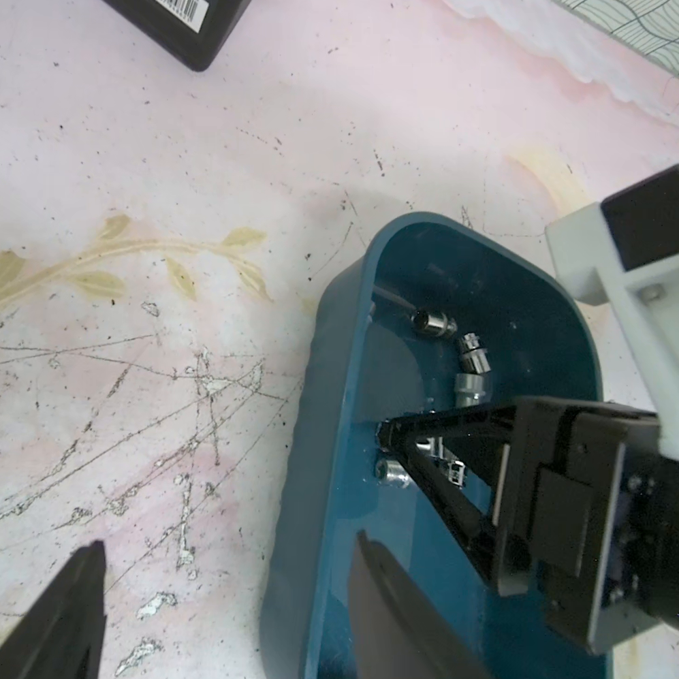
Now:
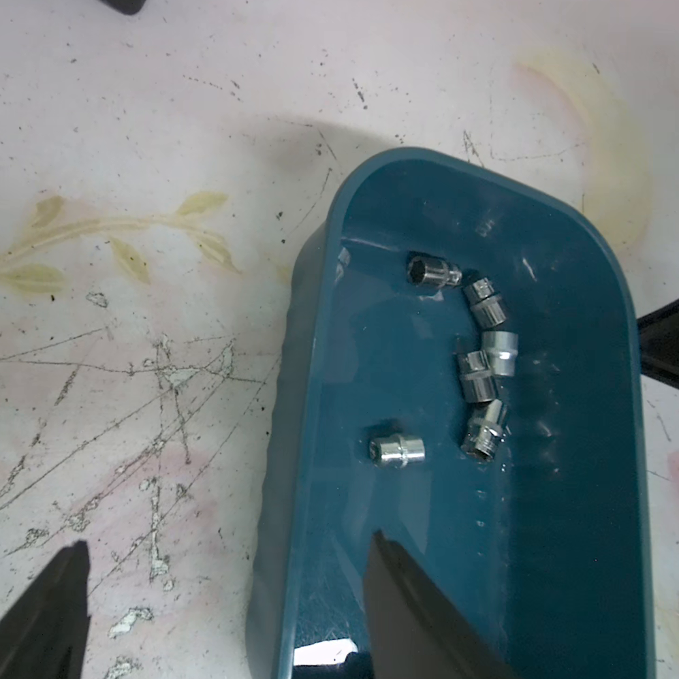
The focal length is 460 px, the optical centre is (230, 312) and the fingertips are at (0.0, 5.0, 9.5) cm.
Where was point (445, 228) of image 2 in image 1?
[446, 285]
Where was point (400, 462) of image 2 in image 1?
[402, 483]
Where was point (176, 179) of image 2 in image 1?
[224, 214]
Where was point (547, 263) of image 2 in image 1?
[527, 324]
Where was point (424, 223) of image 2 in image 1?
[430, 279]
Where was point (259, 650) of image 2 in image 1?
[280, 644]
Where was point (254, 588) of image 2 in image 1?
[270, 586]
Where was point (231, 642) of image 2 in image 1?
[243, 635]
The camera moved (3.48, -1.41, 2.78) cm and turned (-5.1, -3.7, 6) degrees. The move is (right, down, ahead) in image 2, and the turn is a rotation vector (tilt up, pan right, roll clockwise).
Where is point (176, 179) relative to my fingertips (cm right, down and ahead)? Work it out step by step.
Same point in image 1: (224, 214)
Lens distortion: small
Without the rotation = (224, 214) rotated by (5.1, 3.7, -6) degrees = (241, 170)
Shift in x = 241 - 176 = 65 px
Pixels from centre = 241 - 230 = 11 px
Depth = (focal length * move right - pixels from centre * move ahead) / shift = (460 * 3.48 - 11 * 2.78) / 65 = (1600.8 - 30.58) / 65 = 1570.22 / 65 = 24.2 cm
Right of the camera: about -2.9 cm
Down from the camera: about -6.5 cm
Offset = (right, down, depth) - fingertips = (-2.9, -6.5, 24.2) - (0.0, 5.0, 9.5) = (-2.9, -11.5, 14.7) cm
Would the fingertips close on that exact spot? no
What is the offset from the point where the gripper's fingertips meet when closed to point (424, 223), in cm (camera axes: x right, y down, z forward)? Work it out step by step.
Same point in image 1: (430, 279)
Lens distortion: small
Without the rotation = (430, 279) rotated by (5.1, 3.7, -6) degrees = (462, 212)
Shift in x = 462 - 424 = 38 px
Pixels from centre = 462 - 230 = 232 px
Depth = (focal length * move right - pixels from centre * move ahead) / shift = (460 * 3.48 - 232 * 2.78) / 38 = (1600.8 - 644.96) / 38 = 955.84 / 38 = 25.2 cm
Right of the camera: about 10.6 cm
Down from the camera: about -4.5 cm
Offset = (right, down, depth) - fingertips = (10.6, -4.5, 25.2) - (0.0, 5.0, 9.5) = (10.6, -9.5, 15.7) cm
Would the fingertips close on that exact spot? no
